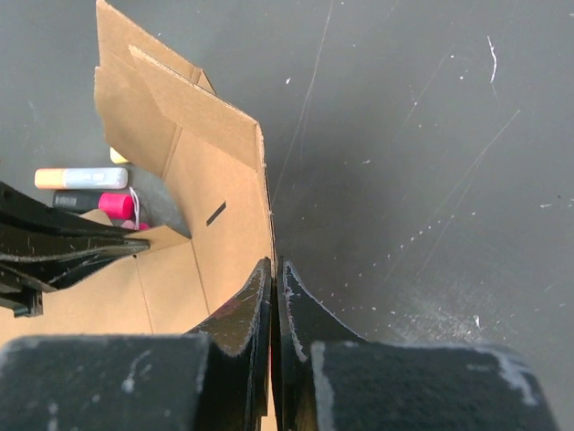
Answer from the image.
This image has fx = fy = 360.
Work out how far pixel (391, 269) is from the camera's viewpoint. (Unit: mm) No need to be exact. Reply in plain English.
Depth: 308 millimetres.
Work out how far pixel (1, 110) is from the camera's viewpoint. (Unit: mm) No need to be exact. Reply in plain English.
Depth: 461 millimetres.
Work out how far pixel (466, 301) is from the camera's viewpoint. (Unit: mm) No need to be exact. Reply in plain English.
Depth: 289 millimetres.
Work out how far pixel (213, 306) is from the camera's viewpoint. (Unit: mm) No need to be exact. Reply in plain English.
Depth: 334 millimetres.
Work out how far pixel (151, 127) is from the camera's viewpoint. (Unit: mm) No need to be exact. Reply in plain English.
Depth: 281 millimetres.
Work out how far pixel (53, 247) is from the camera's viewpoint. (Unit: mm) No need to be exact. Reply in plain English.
Depth: 244 millimetres.
